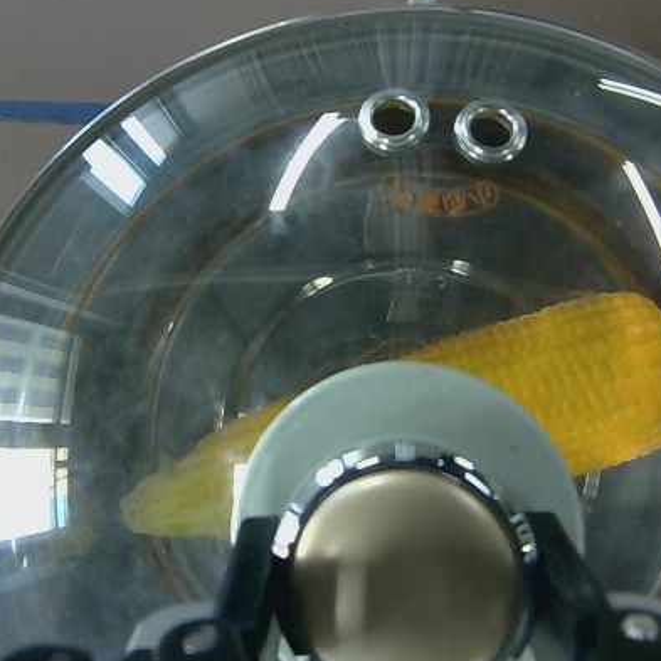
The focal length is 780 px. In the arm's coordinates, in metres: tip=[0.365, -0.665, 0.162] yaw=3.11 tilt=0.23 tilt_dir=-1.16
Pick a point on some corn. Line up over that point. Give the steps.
Corn: pixel (594, 364)
Where the gripper would land: (397, 557)
Offset right in the image ≈ 0.054 m
Offset up in the image ≈ 0.038 m
Image right, in the arm's axes = (cos(yaw), sin(yaw)) = (cos(3.11), sin(3.11)) = (-1.000, 0.032)
Image up, in the arm's axes = (-sin(yaw), cos(yaw)) = (-0.032, -1.000)
Move = offset right * image right + offset up * image up = 0.054 * (-1.000, 0.032) + 0.038 * (-0.032, -1.000) = (-0.055, -0.036) m
Target = tip + move = (0.365, -0.665) + (-0.055, -0.036) = (0.310, -0.701) m
Distance to move = sqrt((-0.055)^2 + (-0.036)^2) = 0.066 m
Lined up before moving (within 0.02 m)? 0.066 >= 0.02, so no
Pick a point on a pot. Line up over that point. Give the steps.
Pot: pixel (343, 190)
Where the gripper would land: (397, 557)
Offset right in the image ≈ -0.015 m
Offset up in the image ≈ 0.089 m
Image right, in the arm's axes = (cos(yaw), sin(yaw)) = (cos(3.11), sin(3.11)) = (-1.000, 0.032)
Image up, in the arm's axes = (-sin(yaw), cos(yaw)) = (-0.032, -1.000)
Move = offset right * image right + offset up * image up = -0.015 * (-1.000, 0.032) + 0.089 * (-0.032, -1.000) = (0.012, -0.089) m
Target = tip + move = (0.365, -0.665) + (0.012, -0.089) = (0.377, -0.754) m
Distance to move = sqrt(0.012^2 + (-0.089)^2) = 0.090 m
Lined up before moving (within 0.02 m)? 0.090 >= 0.02, so no
